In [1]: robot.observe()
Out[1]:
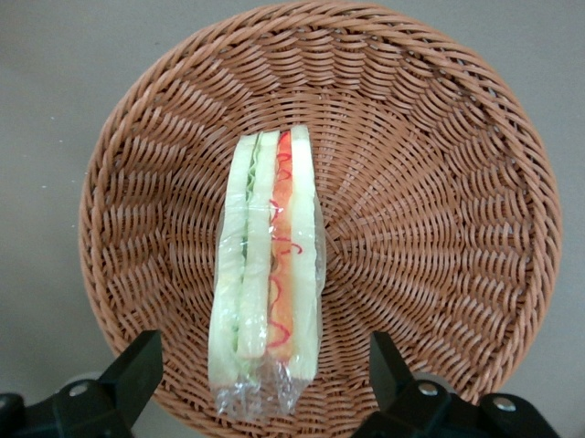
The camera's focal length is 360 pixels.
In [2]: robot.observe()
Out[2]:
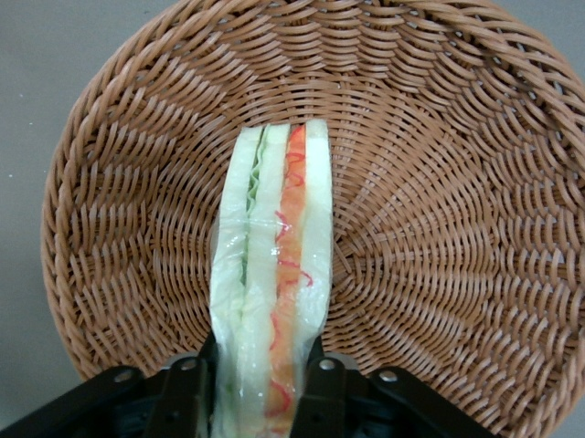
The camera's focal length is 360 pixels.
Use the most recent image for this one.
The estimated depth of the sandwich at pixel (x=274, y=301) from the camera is 13.2 cm.
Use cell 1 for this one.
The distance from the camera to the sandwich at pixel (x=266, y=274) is 16.9 cm.
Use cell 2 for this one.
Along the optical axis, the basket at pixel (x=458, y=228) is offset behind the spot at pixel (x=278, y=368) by 8.4 cm.
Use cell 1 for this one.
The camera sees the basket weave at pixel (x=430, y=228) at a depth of 25.0 cm.
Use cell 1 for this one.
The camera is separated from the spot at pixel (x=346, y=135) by 24.5 cm.
